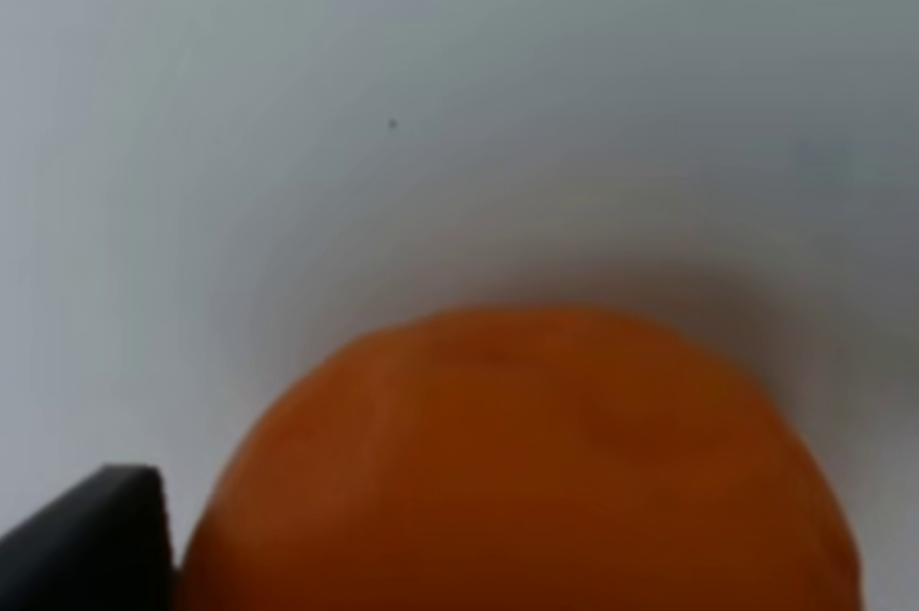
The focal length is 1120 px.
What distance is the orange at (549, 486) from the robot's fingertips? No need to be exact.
2 centimeters

